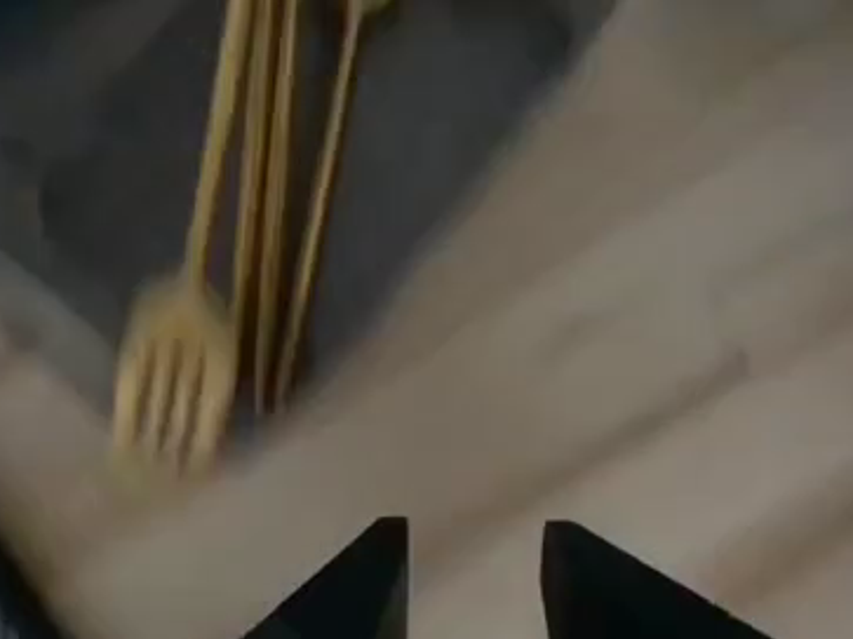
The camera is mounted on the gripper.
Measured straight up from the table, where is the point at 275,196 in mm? approx. 23 mm
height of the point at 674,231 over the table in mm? approx. 0 mm
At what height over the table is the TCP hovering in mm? approx. 156 mm
